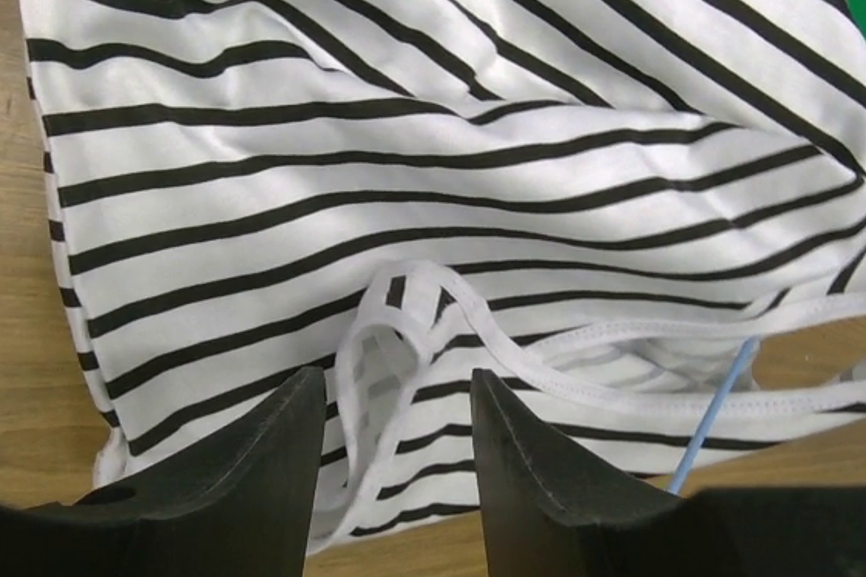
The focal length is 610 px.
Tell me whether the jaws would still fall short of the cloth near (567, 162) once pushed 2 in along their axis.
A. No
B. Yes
B

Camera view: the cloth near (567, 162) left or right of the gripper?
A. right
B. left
A

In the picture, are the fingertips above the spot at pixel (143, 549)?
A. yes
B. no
A

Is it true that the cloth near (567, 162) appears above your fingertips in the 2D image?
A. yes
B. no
A

